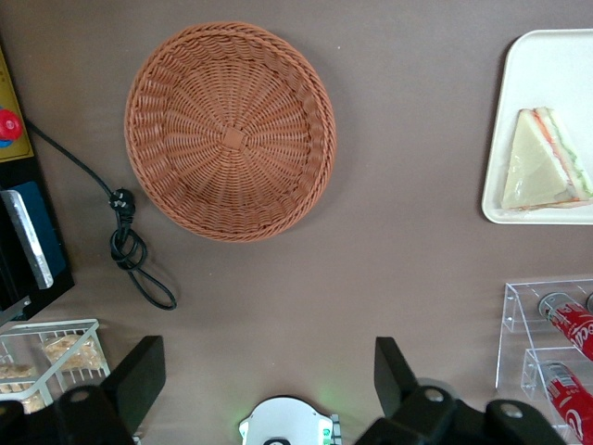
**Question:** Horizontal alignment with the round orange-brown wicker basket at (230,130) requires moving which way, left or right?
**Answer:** left

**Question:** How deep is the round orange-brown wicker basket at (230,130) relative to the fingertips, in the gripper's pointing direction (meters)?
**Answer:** 0.389 meters

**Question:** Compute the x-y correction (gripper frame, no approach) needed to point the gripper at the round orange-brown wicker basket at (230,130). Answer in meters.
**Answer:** 0.086 meters left / 0.132 meters up

